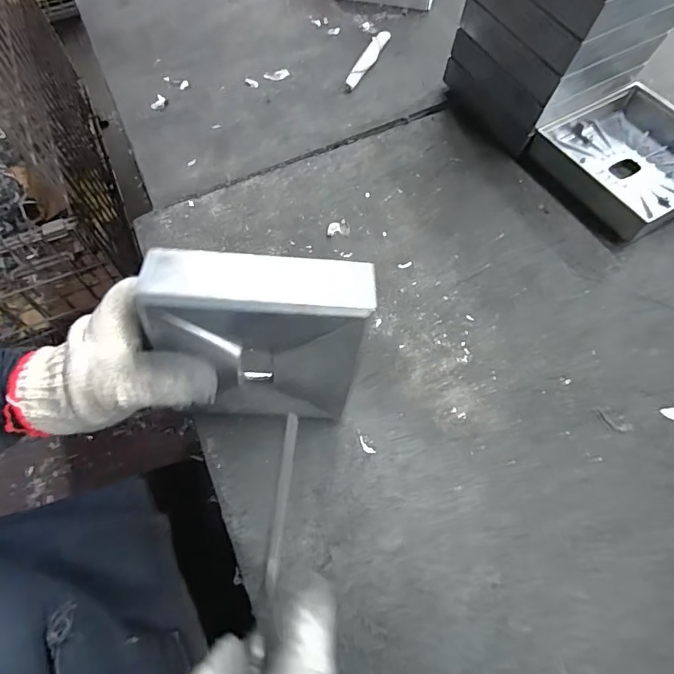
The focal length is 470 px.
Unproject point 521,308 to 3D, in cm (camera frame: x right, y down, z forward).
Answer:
(15.7, -2.8, 41.3)

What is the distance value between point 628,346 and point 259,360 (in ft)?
0.989

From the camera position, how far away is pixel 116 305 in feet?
0.989

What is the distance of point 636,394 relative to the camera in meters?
0.381

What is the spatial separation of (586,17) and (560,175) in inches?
5.77

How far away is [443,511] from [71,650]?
25.3 cm

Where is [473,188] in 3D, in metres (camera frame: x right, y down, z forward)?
(0.137, -0.153, 0.466)

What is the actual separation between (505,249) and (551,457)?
0.181 metres

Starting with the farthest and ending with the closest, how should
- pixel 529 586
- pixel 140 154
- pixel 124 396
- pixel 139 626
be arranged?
pixel 140 154, pixel 139 626, pixel 529 586, pixel 124 396

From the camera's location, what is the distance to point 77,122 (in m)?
1.200

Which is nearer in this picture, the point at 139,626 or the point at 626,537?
the point at 626,537

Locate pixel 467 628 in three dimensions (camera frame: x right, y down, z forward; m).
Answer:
(0.078, 0.173, 0.320)

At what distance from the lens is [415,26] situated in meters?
0.564

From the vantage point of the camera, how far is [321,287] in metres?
0.265

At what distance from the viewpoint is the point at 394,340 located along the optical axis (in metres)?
0.397

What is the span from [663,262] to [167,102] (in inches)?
21.10

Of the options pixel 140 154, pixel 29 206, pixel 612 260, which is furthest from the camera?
pixel 29 206

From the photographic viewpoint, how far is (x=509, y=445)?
0.365 meters

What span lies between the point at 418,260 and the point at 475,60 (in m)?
0.226

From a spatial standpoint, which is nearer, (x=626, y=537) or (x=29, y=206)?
(x=626, y=537)

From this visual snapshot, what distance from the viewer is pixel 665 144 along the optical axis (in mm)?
470

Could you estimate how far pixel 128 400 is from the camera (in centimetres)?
27.6

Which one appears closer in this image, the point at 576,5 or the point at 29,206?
the point at 576,5
